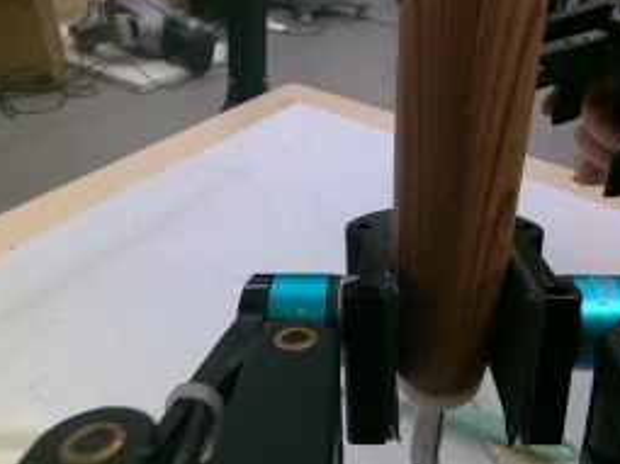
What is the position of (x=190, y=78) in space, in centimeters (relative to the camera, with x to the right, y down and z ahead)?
(-51.6, -68.1, 244.4)

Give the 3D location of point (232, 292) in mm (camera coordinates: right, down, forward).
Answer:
(-57, 46, 413)

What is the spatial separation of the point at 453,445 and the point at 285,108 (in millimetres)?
500

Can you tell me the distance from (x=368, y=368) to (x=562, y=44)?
24.0 centimetres

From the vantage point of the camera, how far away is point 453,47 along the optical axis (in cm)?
6.8

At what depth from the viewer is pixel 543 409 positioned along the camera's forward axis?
76 mm

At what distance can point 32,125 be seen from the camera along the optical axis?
198.6 cm

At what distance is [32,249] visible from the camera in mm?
445

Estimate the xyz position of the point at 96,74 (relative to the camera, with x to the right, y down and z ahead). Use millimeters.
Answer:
(-869, -654, 2327)

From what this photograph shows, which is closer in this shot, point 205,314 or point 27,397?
point 27,397

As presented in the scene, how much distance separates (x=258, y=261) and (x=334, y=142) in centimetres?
23.9

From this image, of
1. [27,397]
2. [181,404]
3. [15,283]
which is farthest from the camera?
[15,283]

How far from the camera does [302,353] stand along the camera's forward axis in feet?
0.227

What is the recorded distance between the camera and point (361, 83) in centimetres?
257.9

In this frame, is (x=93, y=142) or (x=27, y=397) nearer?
(x=27, y=397)

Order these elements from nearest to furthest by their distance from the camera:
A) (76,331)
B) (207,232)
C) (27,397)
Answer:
1. (27,397)
2. (76,331)
3. (207,232)

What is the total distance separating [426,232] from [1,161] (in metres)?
1.959

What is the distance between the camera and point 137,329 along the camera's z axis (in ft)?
1.249

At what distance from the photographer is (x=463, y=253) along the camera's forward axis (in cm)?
7.9

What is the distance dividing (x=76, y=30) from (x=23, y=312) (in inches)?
94.97

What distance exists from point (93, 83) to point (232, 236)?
6.882 ft

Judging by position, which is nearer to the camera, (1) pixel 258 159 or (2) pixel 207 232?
(2) pixel 207 232

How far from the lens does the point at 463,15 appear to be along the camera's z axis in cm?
6.6
